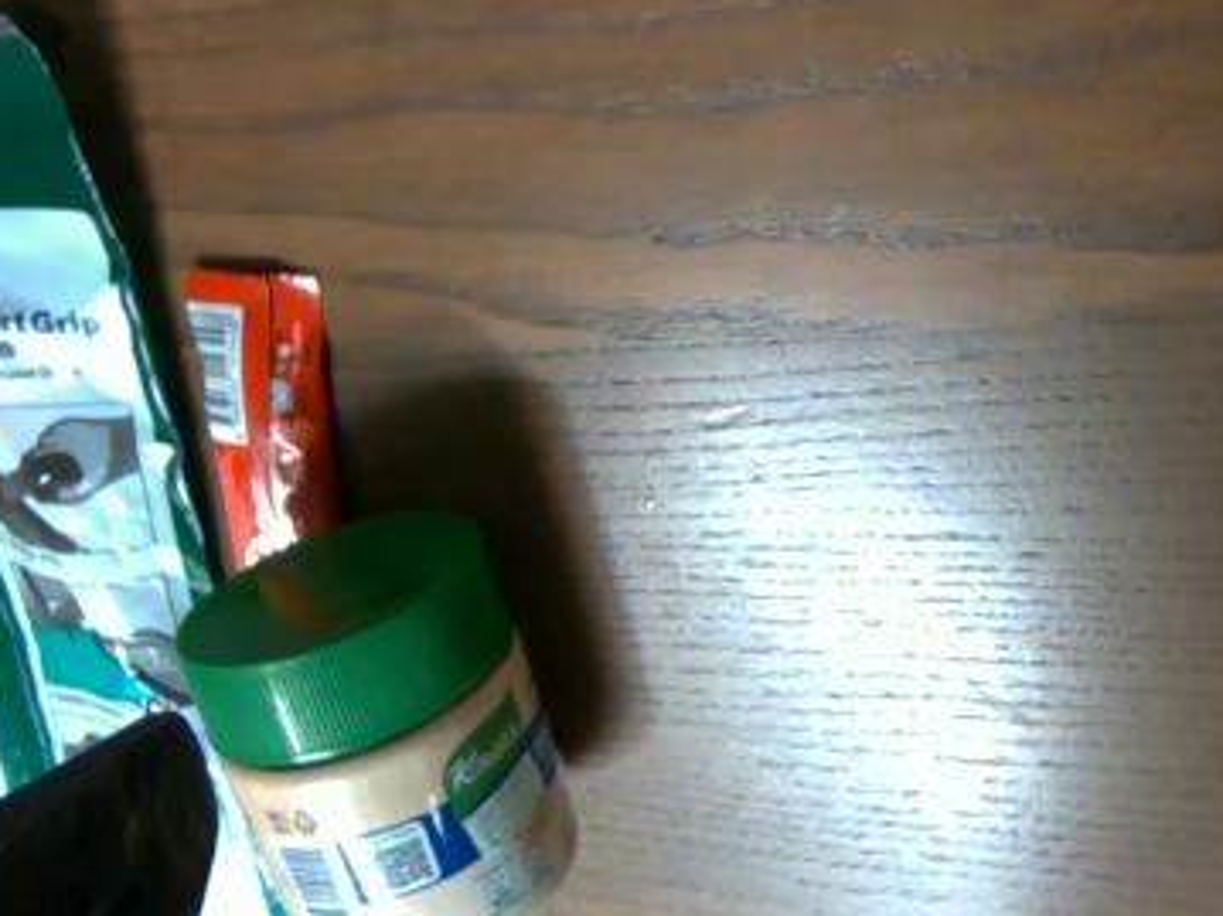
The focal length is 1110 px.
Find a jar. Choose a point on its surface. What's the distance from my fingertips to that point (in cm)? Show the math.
Where the fingertips would meet: at (737, 789), depth ≈ 9.5 cm
Jar: at (383, 757), depth ≈ 21.6 cm
Ahead = object depth − fingertip depth = 21.6 − 9.5 = 12.1 cm
Right of the fingertips ≈ -7.0 cm
Down from the fingertips ≈ 3.8 cm
Straight-line distance = √(ahead² + right² + down²) = √(12.1² + (-7.0)² + 3.8²) = 14.5 cm
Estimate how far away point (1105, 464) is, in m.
0.217
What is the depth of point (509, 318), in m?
0.240
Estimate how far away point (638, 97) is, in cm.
21.4
